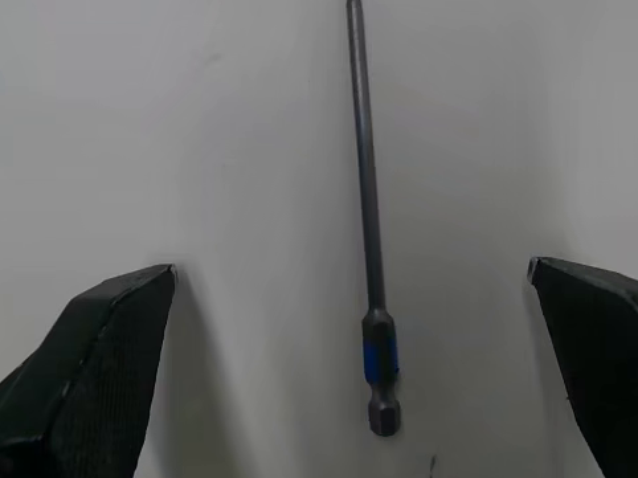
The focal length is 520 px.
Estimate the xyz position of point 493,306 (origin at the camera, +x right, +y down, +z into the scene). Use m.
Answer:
(0.036, 0.014, 0.109)

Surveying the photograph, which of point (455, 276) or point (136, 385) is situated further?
point (455, 276)

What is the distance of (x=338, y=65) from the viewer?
104mm

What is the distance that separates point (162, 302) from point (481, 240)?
0.065 metres

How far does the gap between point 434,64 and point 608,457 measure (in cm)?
7.6

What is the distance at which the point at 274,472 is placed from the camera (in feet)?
0.360

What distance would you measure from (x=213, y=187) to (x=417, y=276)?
0.046m

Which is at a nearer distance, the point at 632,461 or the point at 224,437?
the point at 632,461

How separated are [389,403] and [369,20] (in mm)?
77

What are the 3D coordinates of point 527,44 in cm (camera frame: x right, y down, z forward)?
(4.3, -4.0, 10.7)

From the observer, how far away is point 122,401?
7.5 cm

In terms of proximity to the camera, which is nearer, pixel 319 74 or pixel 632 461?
pixel 632 461

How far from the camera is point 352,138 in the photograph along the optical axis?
106 millimetres

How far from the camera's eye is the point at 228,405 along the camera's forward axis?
0.355ft

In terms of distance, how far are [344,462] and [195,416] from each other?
0.033m

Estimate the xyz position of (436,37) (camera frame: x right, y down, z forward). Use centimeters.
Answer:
(2.4, -4.1, 10.5)

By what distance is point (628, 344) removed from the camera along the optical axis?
0.073 m

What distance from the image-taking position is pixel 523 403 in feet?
0.359

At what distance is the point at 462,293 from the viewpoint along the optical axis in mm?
108

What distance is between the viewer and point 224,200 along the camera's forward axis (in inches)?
4.19

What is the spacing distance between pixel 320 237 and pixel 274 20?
0.146 feet
